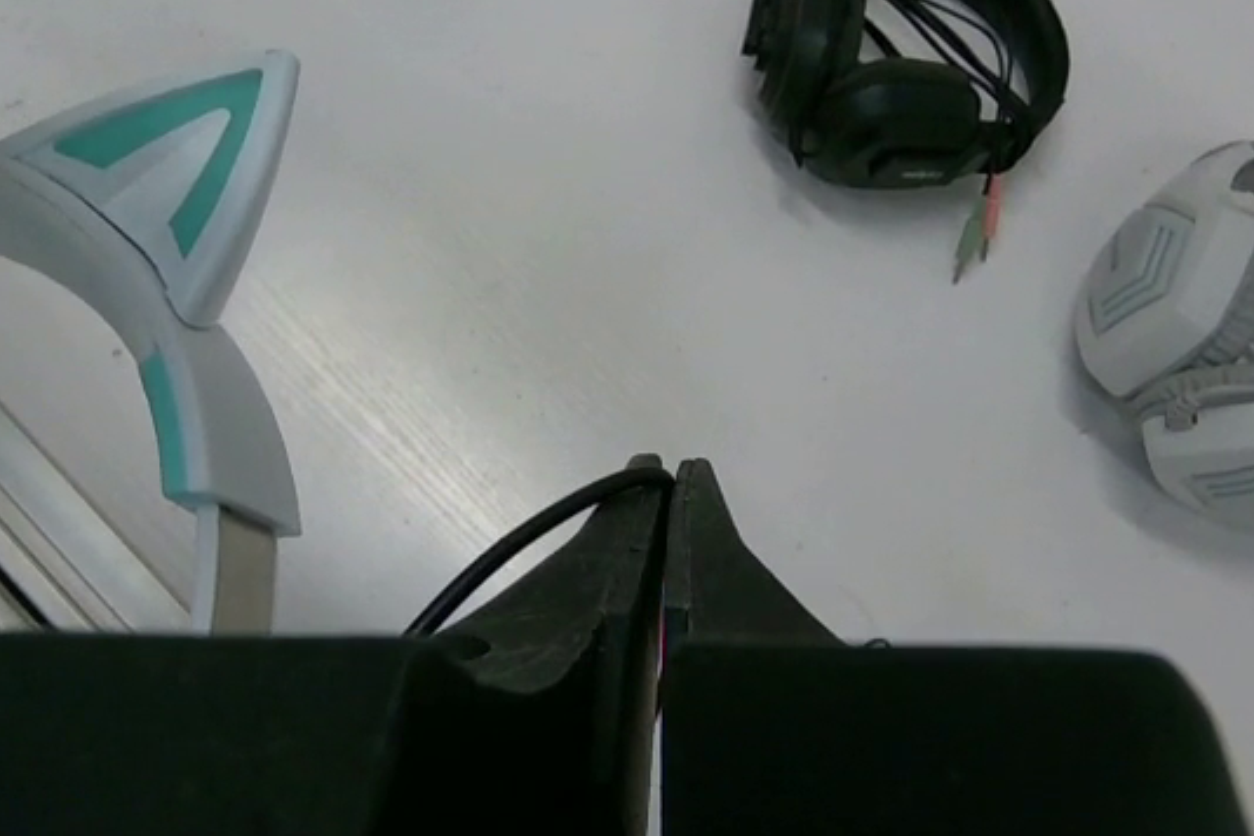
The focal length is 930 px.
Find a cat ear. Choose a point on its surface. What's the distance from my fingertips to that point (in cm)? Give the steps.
Where the fingertips would meet: pixel (670, 478), depth: about 14.9 cm
Cat ear: pixel (172, 156), depth: about 15.5 cm
Ahead = object depth - fingertip depth = 15.5 - 14.9 = 0.6 cm
Right of the fingertips: about -8.5 cm
Down from the fingertips: about -5.4 cm
Distance = sqrt(ahead^2 + right^2 + down^2) = sqrt(0.6^2 + (-8.5)^2 + (-5.4)^2) = 10.1 cm
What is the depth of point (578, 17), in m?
0.496
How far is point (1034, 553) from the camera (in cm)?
43.4
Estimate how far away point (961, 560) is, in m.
0.427
